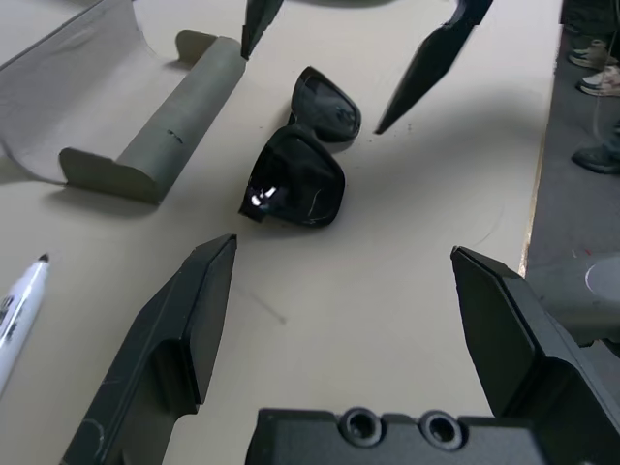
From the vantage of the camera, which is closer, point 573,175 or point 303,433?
point 303,433

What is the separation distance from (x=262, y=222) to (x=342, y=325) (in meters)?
0.075

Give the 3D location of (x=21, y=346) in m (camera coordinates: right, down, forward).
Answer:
(-0.121, 0.047, 0.159)

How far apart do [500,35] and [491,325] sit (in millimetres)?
422

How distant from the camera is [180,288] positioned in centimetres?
9.1

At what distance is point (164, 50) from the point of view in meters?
0.322

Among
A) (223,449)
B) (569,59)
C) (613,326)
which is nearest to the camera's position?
(223,449)

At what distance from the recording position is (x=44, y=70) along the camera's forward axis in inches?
8.65

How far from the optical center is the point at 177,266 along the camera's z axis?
190 millimetres

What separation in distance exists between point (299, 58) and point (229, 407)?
29.4 centimetres

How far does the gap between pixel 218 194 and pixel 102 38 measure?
146 millimetres

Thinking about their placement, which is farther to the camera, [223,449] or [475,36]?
[475,36]

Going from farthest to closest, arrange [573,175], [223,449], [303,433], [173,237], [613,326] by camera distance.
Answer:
[573,175], [613,326], [173,237], [223,449], [303,433]

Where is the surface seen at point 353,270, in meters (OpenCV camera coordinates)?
(0.022, 0.018, 0.197)

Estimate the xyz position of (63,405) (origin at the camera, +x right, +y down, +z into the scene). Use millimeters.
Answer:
(-96, 66, 148)

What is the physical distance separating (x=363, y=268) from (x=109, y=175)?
14.6 cm

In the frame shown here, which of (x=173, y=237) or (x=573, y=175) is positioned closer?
(x=173, y=237)

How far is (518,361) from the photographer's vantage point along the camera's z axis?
3.26 inches

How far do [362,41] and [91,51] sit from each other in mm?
240

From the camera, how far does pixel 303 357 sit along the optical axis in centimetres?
16.8

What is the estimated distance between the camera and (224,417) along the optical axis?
0.151m

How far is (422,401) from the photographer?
161mm

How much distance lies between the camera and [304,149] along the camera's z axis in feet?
0.778
